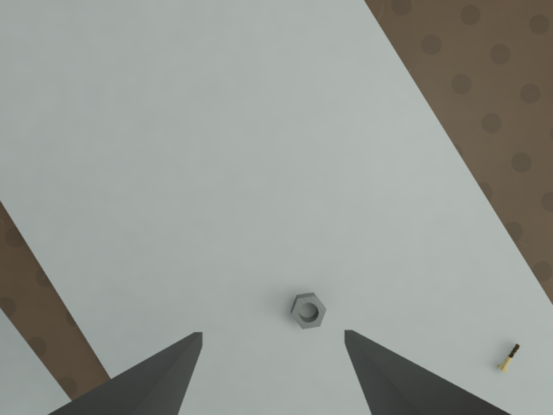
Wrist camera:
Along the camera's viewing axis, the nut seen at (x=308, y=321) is 0.229 m out.
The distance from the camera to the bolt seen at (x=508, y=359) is 0.234 m.
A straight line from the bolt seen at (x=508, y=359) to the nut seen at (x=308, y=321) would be 0.131 m long.
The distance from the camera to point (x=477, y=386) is 0.237 m.
